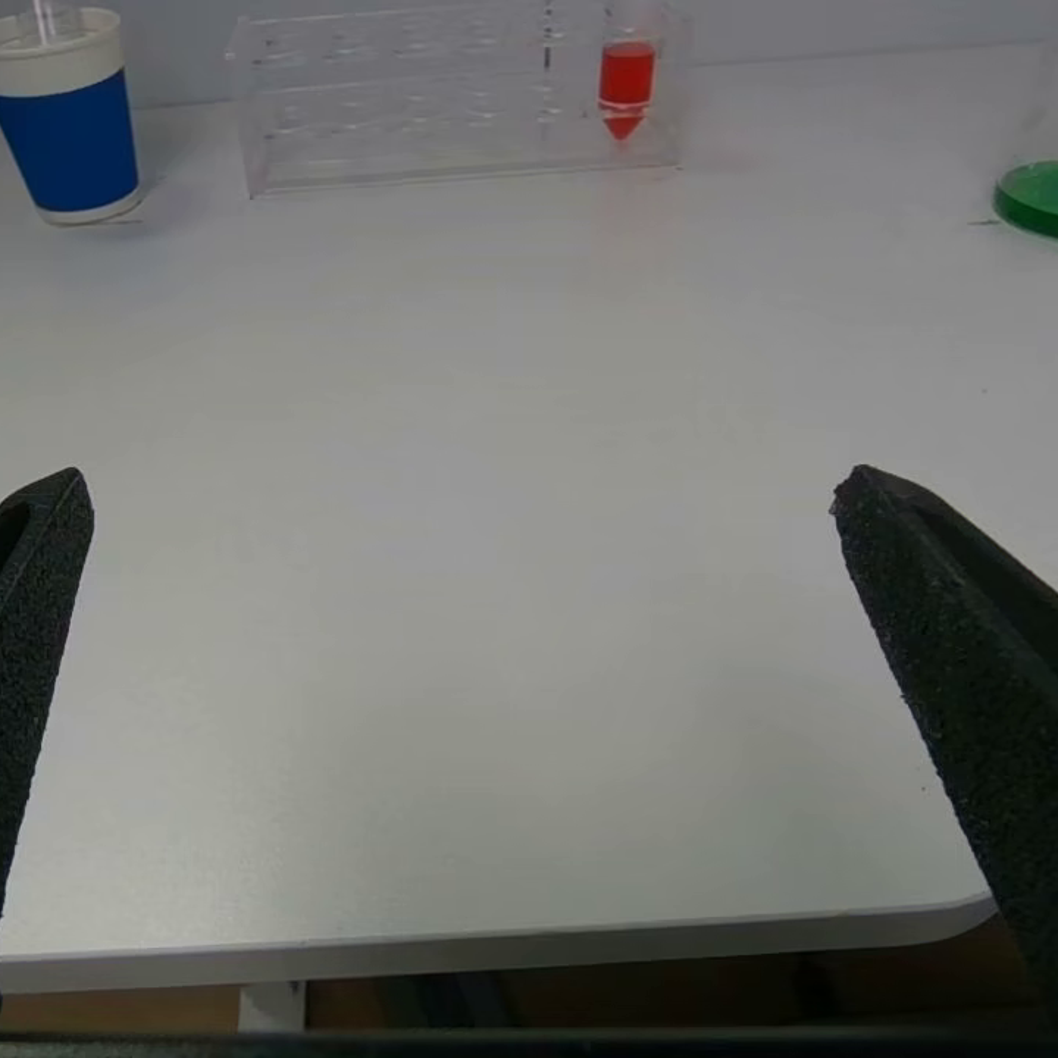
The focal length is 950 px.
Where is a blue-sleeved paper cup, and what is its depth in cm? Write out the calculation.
Location: (62, 112)
Edges: (5, 140), (127, 85)
Span in the image = sqrt((127 - 5)**2 + (140 - 85)**2) = 134 px
Physical span ~ 7.0 cm
Depth = focal length * physical span / span in the image = 950 * 7.0 / 134 = 49.6 cm
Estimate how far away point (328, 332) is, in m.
0.413
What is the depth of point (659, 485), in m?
0.322
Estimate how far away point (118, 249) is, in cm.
49.6
